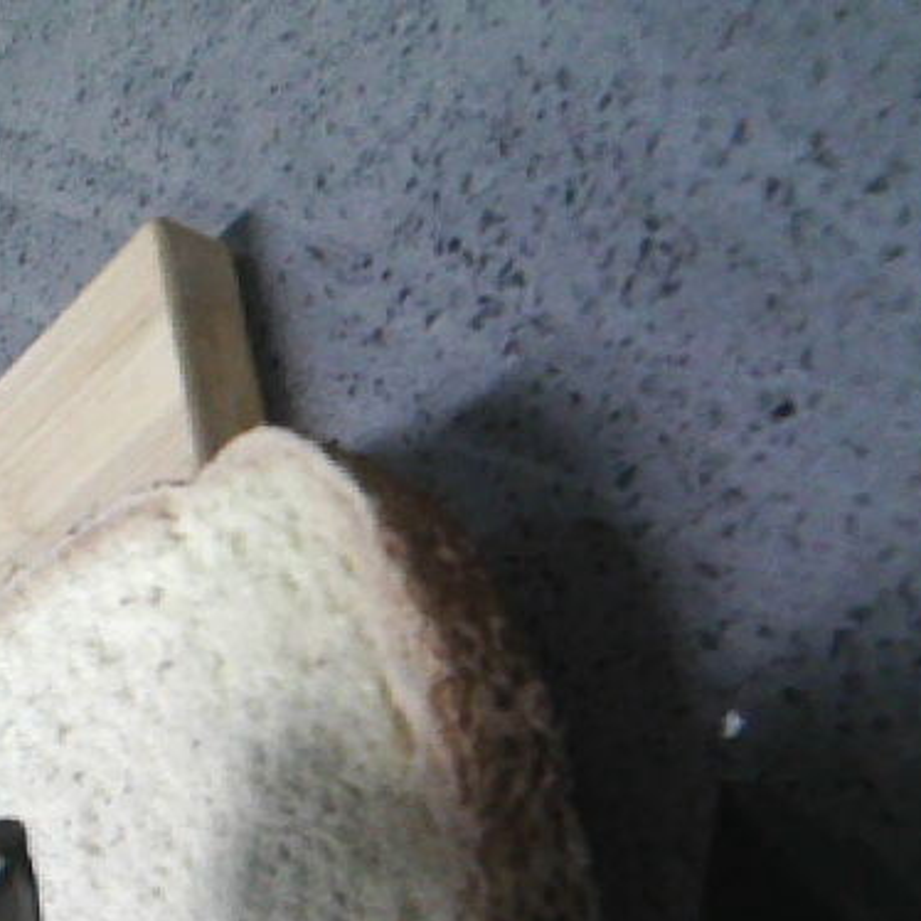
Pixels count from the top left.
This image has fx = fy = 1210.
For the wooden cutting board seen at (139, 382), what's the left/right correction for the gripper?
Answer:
4.0 cm left, more or less.
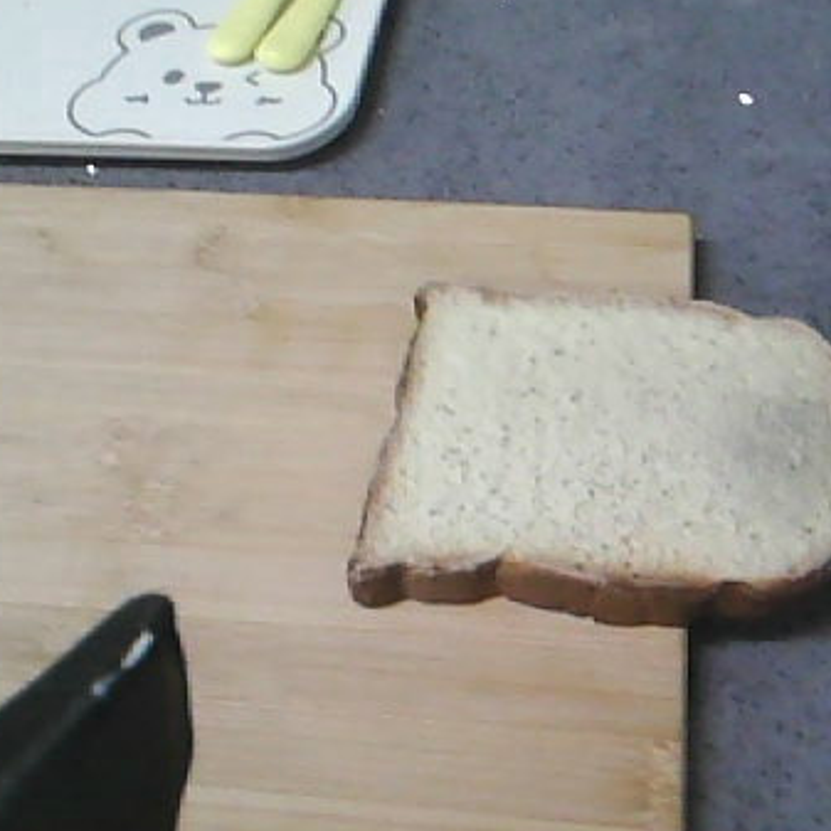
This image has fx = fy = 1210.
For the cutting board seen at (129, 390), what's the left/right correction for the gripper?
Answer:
12.7 cm left, more or less.
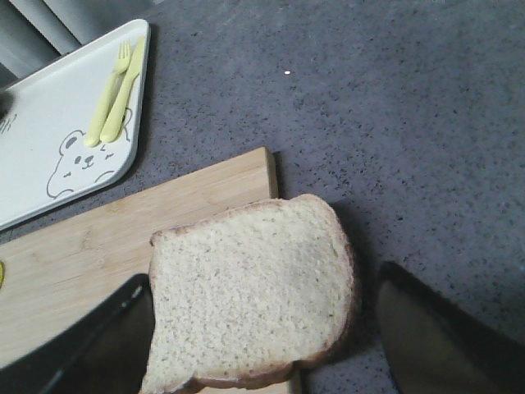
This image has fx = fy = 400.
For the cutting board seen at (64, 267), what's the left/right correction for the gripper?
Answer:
17.0 cm left, more or less.
